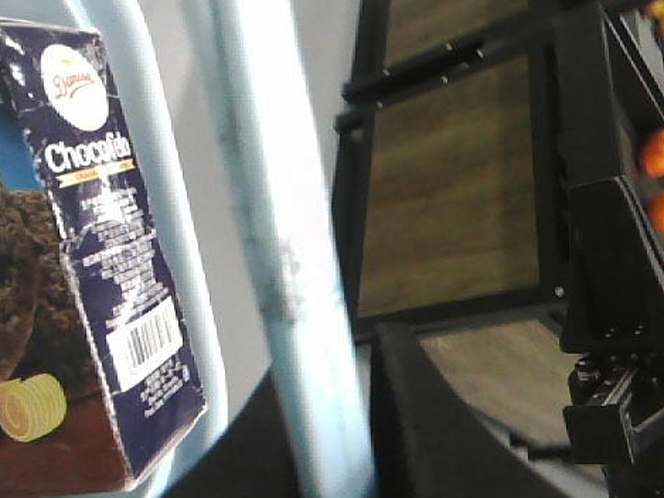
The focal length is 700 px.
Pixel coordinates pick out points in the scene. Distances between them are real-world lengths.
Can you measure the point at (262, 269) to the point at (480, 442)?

3.1 cm.

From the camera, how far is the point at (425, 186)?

143.8 cm.

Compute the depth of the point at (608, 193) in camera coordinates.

30.3 cm.

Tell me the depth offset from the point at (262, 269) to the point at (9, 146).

8.8 cm.

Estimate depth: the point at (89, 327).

17.2 cm.

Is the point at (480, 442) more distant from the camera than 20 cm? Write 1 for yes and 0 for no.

0

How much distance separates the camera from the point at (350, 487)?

8.3 cm.

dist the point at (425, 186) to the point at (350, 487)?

137.8 cm.

